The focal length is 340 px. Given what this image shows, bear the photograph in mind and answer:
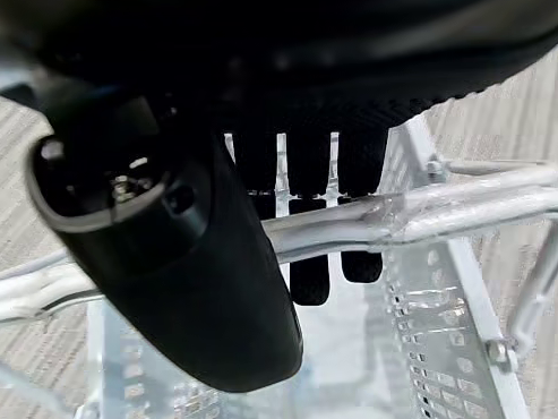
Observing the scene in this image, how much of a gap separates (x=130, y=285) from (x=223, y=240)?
0.059ft

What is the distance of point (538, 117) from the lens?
79.9 centimetres

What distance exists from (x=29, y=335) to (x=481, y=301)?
2.839ft

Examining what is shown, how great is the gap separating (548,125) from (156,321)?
3.223ft

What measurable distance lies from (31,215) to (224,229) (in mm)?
1099

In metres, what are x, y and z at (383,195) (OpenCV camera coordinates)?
(0.032, -0.004, 0.104)

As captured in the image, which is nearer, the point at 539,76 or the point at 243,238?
the point at 243,238

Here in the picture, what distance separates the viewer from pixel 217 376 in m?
0.083

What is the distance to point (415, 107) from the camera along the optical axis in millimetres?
71

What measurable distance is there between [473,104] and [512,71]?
0.918 metres

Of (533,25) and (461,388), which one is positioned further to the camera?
(461,388)

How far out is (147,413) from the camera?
0.813 feet

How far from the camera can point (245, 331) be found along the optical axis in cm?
7.6

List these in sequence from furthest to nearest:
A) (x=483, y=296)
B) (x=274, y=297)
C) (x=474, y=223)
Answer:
(x=483, y=296)
(x=474, y=223)
(x=274, y=297)

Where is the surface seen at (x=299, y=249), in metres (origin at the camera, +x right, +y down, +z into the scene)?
(0.006, 0.012, 0.099)

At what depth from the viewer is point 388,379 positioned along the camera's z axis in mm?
417

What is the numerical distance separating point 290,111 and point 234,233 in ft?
0.085

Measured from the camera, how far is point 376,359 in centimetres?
43.1

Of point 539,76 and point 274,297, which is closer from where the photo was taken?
point 274,297

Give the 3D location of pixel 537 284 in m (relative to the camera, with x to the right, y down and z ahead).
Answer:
(0.128, 0.037, 0.165)

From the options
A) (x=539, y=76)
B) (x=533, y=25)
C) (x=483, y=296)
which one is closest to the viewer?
(x=533, y=25)

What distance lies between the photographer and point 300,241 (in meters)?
0.099

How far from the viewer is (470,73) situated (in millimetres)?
60
